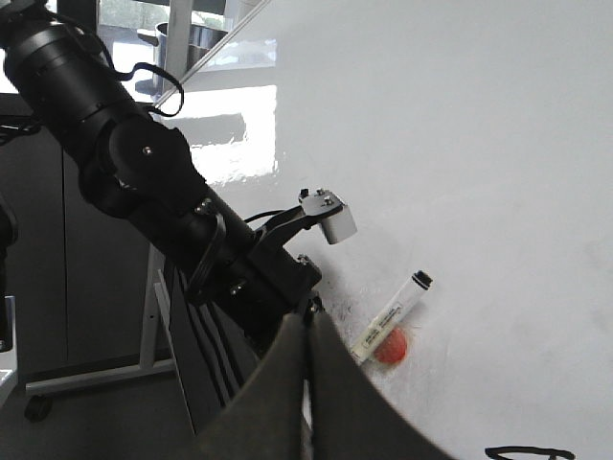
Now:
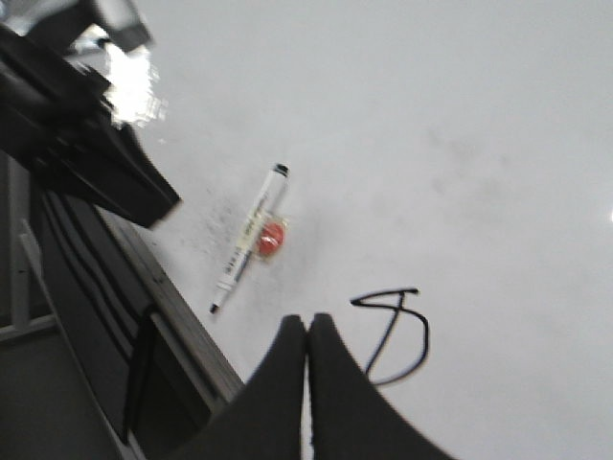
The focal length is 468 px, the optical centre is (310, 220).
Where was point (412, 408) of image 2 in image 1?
out of view
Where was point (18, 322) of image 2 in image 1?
[144, 363]
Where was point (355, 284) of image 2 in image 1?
[493, 429]
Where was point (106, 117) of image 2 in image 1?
moved
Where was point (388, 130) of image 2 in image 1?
[539, 245]
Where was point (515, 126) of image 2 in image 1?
out of view
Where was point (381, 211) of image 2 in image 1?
[528, 342]
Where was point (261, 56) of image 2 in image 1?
[396, 148]
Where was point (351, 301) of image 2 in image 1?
[488, 452]
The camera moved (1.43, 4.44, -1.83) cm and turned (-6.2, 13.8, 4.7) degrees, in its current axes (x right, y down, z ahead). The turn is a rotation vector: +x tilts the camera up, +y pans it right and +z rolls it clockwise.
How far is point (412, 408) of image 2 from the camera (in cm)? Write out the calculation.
In image 1: out of view, so can't triangulate
Estimated depth ≈ 31.1 cm
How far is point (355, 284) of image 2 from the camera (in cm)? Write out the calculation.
In image 1: (493, 429)
Lens distortion: small
Corrected for the turn = (493, 429) rotated by (6.2, -13.8, -4.7) degrees = (380, 350)
Parallax in y = 350 − 284 = 66 px
Pixels from centre = 350 − 220 = 130 px
Depth = (focal length × move down − pixels from centre × move ahead) / parallax = (468 × 4.44 − 130 × (-1.83)) / 66 = (2077.92 − (-237.9)) / 66 = 2315.82 / 66 = 35.1 cm
